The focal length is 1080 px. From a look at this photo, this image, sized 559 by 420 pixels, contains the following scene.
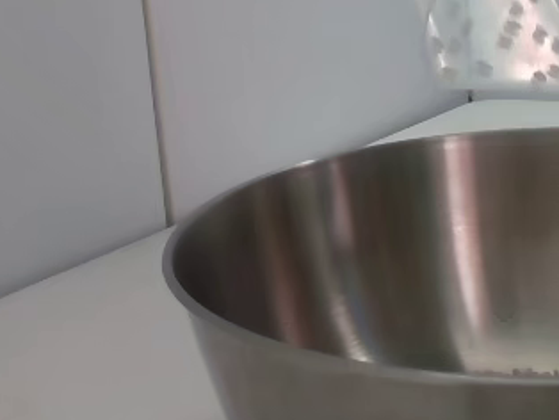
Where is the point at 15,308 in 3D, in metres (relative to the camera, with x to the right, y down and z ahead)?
(-0.128, 0.048, 0.534)

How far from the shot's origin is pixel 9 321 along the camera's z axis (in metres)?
0.52

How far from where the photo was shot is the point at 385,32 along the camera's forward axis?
0.81 metres

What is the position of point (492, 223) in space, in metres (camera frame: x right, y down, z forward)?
(0.079, 0.005, 0.402)

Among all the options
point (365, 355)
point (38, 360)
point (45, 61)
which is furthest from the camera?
point (45, 61)

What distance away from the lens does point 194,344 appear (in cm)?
47.1

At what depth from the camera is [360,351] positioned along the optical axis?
1.264 feet

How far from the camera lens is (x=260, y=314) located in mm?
355

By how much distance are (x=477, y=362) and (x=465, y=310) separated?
1.9 centimetres

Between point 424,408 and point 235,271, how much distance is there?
13.7cm

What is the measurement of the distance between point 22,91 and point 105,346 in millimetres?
151

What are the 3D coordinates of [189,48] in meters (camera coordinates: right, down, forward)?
(-0.054, -0.096, 0.644)

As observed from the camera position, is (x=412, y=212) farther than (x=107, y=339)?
No

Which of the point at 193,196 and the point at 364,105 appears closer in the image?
the point at 193,196

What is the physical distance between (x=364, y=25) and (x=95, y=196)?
283mm

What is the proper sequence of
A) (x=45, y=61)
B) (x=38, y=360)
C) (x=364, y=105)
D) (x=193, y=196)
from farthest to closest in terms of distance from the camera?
(x=364, y=105) → (x=193, y=196) → (x=45, y=61) → (x=38, y=360)

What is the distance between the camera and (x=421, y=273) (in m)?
0.40

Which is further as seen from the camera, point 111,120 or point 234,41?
point 234,41

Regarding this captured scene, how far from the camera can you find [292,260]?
1.238 ft

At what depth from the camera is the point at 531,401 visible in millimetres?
213

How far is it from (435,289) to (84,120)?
0.26 meters

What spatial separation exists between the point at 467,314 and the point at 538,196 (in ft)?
0.17

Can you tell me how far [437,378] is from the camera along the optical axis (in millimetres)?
220
